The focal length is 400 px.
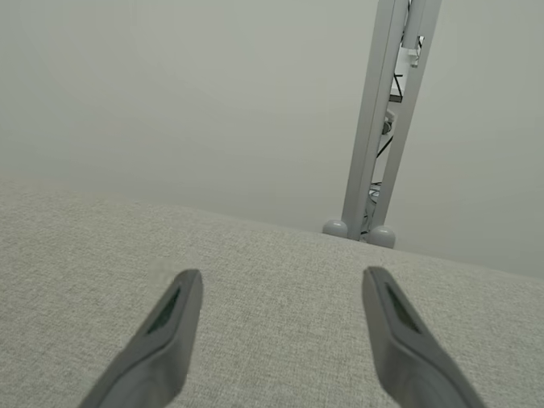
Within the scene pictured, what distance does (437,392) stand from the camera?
2.58 inches

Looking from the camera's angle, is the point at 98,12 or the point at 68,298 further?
the point at 98,12

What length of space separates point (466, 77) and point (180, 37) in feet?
1.25

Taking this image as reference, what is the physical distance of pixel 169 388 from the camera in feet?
0.25

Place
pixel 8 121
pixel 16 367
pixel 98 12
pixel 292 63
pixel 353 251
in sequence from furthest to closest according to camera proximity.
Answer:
pixel 8 121
pixel 98 12
pixel 292 63
pixel 353 251
pixel 16 367

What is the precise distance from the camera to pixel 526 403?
0.18 metres

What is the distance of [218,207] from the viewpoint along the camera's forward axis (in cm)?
66.7

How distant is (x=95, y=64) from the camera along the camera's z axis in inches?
24.70

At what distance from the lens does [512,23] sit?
0.47m

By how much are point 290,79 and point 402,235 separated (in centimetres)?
28.4

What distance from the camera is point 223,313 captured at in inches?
8.57

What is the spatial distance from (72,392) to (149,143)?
53.6 cm

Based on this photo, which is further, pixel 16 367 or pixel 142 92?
pixel 142 92

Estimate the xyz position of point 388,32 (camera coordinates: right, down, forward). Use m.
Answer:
(0.142, -0.207, 0.504)

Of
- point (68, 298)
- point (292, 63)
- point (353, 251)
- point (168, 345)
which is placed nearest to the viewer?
point (168, 345)

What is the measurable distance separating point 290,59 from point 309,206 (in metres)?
0.21

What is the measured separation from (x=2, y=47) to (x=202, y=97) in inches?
13.77

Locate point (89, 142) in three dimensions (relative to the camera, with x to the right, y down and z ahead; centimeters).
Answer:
(-30.7, -10.3, 68.7)

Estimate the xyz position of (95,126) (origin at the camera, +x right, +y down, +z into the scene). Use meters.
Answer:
(-0.290, -0.125, 0.672)

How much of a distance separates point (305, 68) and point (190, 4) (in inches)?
6.83

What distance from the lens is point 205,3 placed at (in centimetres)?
54.8

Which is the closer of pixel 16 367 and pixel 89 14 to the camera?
pixel 16 367

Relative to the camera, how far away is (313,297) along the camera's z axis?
24.2 centimetres
